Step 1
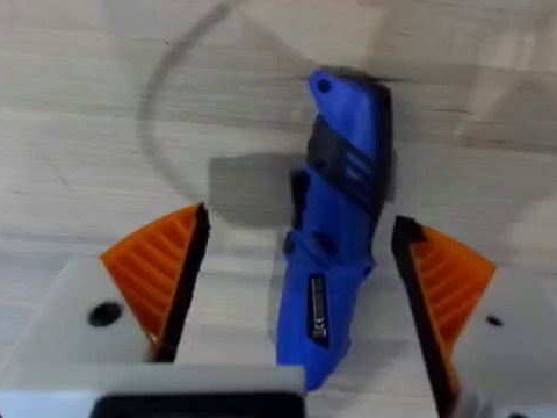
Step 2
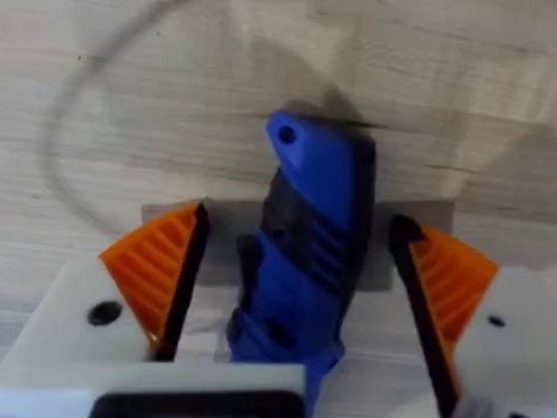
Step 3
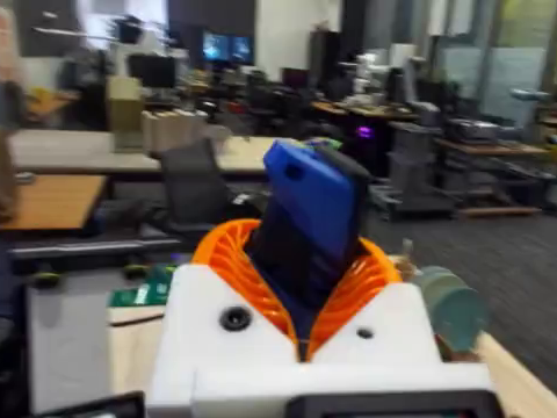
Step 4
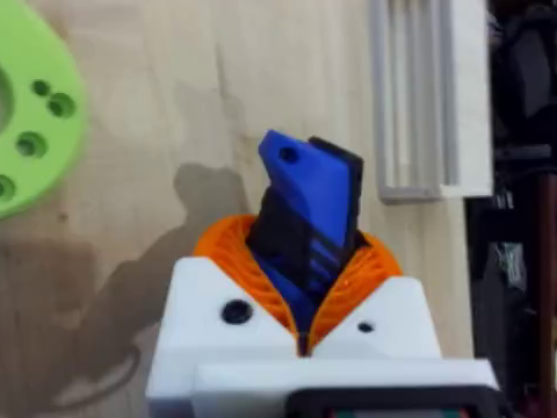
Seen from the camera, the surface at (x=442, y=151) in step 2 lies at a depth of 0.188 metres.
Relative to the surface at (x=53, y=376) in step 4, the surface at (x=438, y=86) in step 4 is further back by 0.156 metres.
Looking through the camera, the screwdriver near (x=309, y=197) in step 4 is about 0.177 metres away.
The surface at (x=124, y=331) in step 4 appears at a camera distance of 0.201 metres.
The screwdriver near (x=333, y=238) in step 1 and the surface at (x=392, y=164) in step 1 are 0.062 metres apart.
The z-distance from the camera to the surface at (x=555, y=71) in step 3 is 5.356 metres.
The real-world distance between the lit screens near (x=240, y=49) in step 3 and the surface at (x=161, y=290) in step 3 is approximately 6.609 metres.
